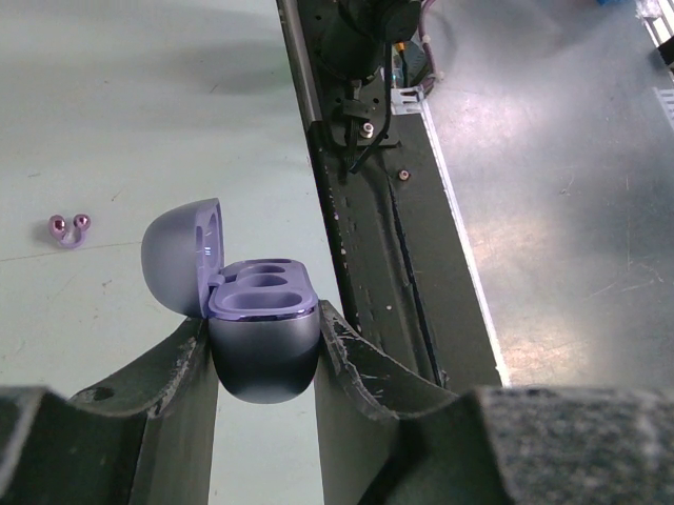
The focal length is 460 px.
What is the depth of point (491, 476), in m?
0.033
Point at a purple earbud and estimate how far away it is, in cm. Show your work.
Location: (72, 237)
Endpoints: (50, 230), (85, 230)
Apparent size = 85 - 50 = 35 px
Real size ≈ 2.5 cm
Depth = focal length × real size / apparent size = 460 × 2.5 / 35 = 32.9 cm
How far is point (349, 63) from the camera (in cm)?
42.0
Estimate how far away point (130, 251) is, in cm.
35.3
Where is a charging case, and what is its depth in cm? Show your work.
Location: (254, 297)
Endpoints: (173, 209), (308, 383)
Apparent size = √((308 - 173)² + (383 - 209)²) = 220 px
Real size ≈ 5.4 cm
Depth = focal length × real size / apparent size = 460 × 5.4 / 220 = 11.3 cm
